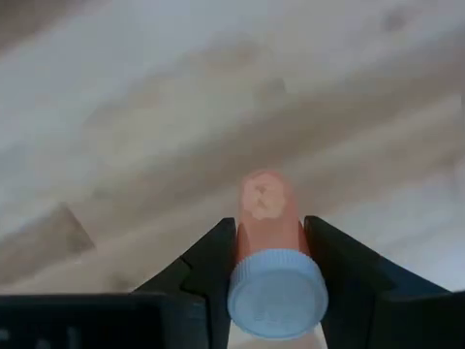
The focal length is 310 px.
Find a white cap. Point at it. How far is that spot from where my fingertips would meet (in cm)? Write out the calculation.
Where the fingertips would meet: at (268, 232), depth ≈ 11.0 cm
White cap: at (278, 299), depth ≈ 7.7 cm
Forward = object depth - fingertip depth = 7.7 - 11.0 = -3.3 cm
Right of the fingertips ≈ -0.1 cm
Down from the fingertips ≈ 1.1 cm
Total distance = √(forward² + right² + down²) = √((-3.3)² + (-0.1)² + 1.1²) = 3.5 cm
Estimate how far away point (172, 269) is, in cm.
6.8
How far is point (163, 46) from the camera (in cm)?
17.5
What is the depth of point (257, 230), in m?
0.093
